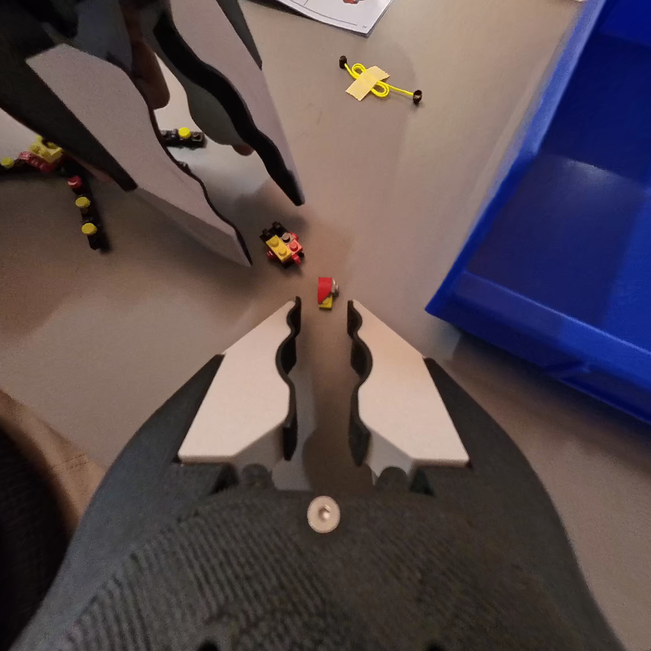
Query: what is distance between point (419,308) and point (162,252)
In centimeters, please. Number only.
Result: 17.1
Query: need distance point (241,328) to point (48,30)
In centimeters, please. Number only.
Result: 13.4
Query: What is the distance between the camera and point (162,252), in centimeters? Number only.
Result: 18.2
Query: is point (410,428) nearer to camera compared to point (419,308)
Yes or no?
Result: yes
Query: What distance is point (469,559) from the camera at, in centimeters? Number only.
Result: 4.5
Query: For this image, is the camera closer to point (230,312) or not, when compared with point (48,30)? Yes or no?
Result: no
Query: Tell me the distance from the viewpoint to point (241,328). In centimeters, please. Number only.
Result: 16.7
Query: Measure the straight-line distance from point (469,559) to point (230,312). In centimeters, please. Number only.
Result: 15.7
